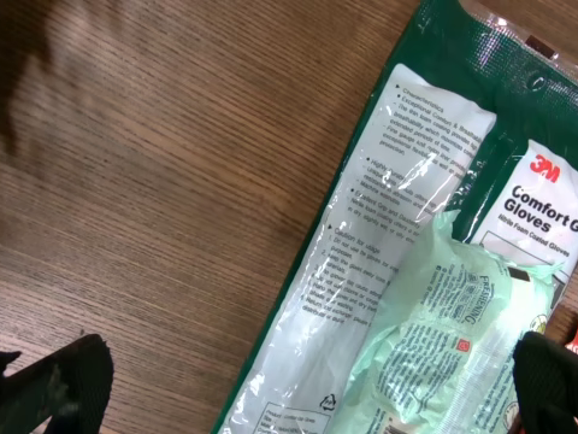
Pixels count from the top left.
Approach-axis distance from fingertips to the pale green sachet at x=447, y=326, please. Give it in centimetres.
4.7
Determine the left-right offset of the pale green sachet at x=447, y=326 from the fingertips. Give it in centimetres.
5.2 right
